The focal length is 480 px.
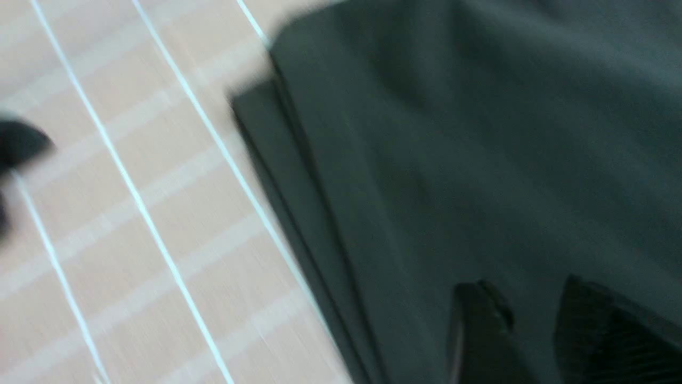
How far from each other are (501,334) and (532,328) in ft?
0.403

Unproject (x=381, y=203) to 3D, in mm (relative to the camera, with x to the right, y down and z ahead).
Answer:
(18, 3, 221)

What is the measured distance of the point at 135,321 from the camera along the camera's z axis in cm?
21.5

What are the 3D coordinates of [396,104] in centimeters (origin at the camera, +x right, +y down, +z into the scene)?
(2.5, -4.3, 22.1)

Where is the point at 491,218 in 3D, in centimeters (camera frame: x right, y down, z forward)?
(6.2, 0.9, 20.0)

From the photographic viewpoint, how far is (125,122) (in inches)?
9.44

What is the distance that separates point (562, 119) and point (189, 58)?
17.9 cm

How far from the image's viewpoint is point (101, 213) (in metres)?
0.229

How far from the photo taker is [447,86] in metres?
0.216

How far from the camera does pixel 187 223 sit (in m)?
0.225

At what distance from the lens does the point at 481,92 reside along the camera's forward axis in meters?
0.210

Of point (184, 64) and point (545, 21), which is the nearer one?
point (545, 21)

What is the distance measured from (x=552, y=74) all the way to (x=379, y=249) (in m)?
0.103

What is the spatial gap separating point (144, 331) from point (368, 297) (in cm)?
10.0

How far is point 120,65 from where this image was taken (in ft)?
0.812

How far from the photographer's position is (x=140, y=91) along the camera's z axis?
9.58 inches

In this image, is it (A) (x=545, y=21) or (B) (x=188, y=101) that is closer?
(A) (x=545, y=21)

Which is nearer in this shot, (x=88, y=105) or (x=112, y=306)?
(x=112, y=306)

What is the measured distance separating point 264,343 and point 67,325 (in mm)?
90

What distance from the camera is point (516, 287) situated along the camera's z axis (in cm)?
20.4

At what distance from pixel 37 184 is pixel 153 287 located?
3.16 inches
